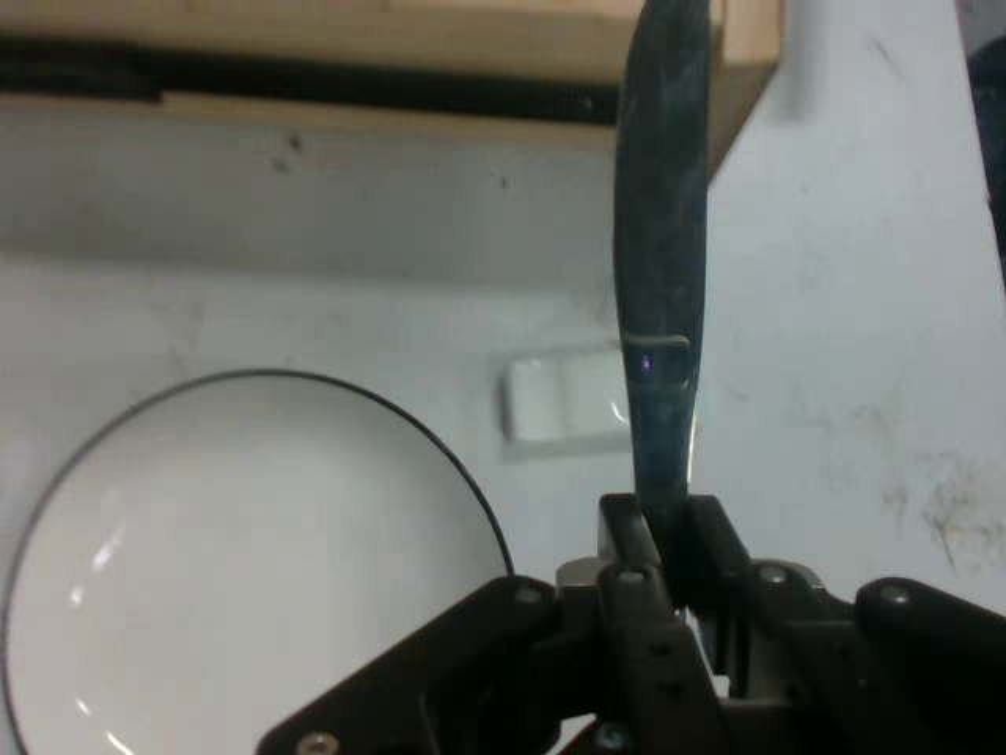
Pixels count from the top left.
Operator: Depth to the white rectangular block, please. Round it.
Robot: about 34 centimeters
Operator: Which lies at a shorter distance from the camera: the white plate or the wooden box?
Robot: the wooden box
